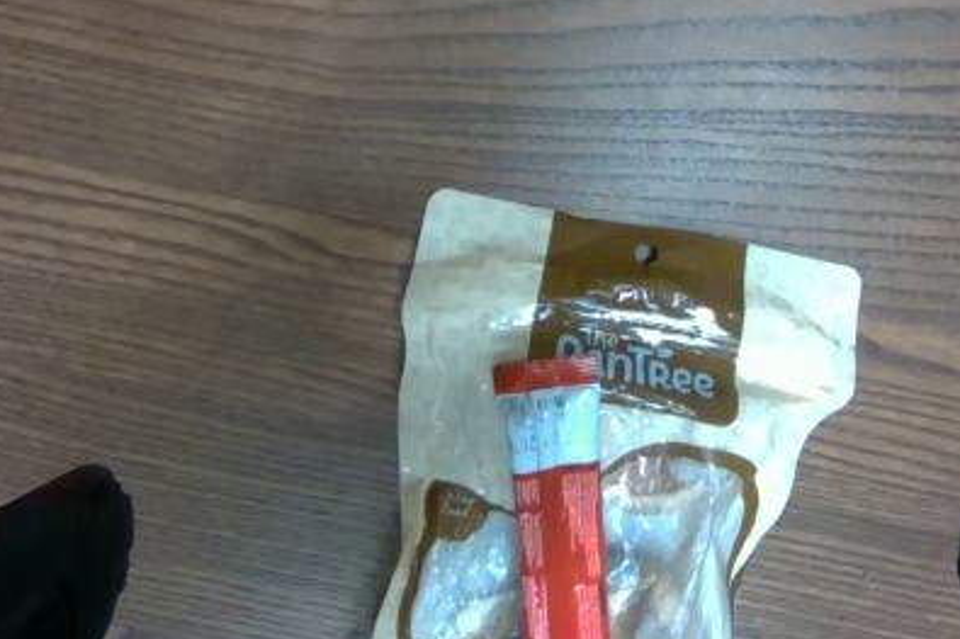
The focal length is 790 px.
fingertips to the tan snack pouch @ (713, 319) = 18.2cm.
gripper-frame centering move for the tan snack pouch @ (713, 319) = Right: 6.0cm, then down: 7.1cm.
